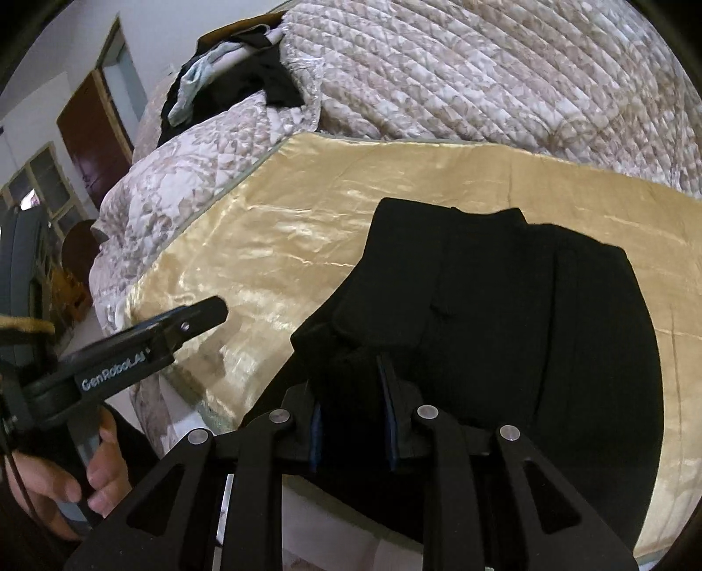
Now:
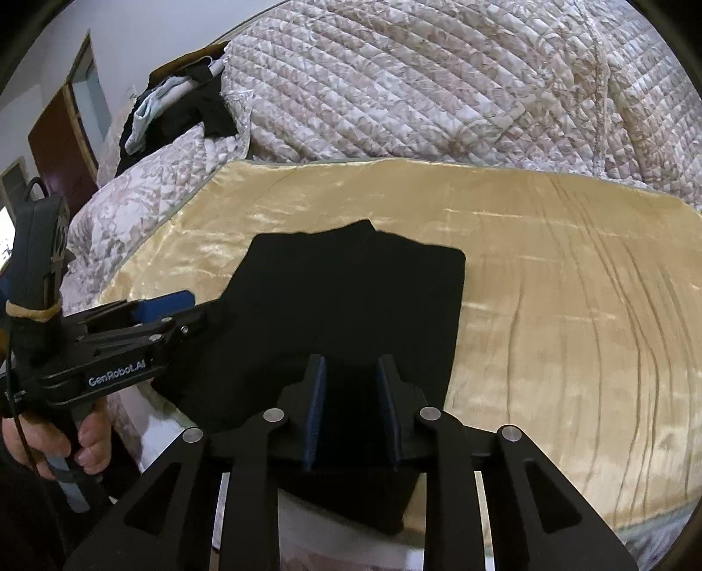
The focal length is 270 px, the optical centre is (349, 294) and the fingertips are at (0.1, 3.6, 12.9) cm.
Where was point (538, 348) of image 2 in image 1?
[690, 369]
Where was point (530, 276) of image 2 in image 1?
[670, 292]
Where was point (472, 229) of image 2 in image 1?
[612, 233]
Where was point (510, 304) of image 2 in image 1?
[666, 322]
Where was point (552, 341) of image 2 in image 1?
[696, 362]
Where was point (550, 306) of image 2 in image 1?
[689, 326]
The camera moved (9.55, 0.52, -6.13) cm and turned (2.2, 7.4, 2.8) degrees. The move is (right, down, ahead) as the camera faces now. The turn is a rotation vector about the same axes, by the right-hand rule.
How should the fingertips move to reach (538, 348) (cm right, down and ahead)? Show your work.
Same point in image 1: (690, 369)
Lens distortion: too large to triangulate
Depth ≈ 14.0 cm
Right of the camera ≈ 12.2 cm
Down from the camera ≈ 3.5 cm
Offset = (right, down, depth) − fingertips = (12.2, 3.5, 14.0) − (0.1, 3.6, 12.9) = (12.1, -0.1, 1.1) cm
Would closing now pinch that exact spot? no
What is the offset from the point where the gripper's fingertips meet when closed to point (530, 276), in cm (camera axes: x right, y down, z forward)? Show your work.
Same point in image 1: (670, 292)
Lens distortion: too large to triangulate
Depth ≈ 18.7 cm
Right of the camera ≈ 15.1 cm
Down from the camera ≈ -1.5 cm
Offset = (right, down, depth) − fingertips = (15.1, -1.5, 18.7) − (0.1, 3.6, 12.9) = (15.0, -5.1, 5.8) cm
Would closing now pinch that exact spot? no
